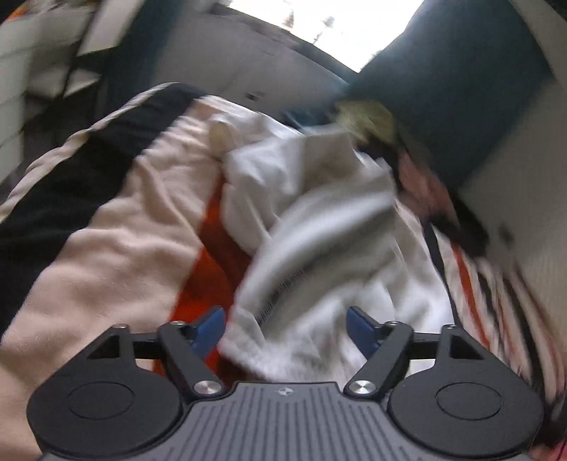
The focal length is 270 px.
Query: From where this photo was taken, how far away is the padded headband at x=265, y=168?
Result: I can't spot any padded headband.
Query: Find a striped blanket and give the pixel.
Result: x=117, y=220
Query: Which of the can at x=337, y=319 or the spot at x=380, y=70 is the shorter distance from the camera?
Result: No can in view, so I can't say.
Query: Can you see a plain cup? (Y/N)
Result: N.
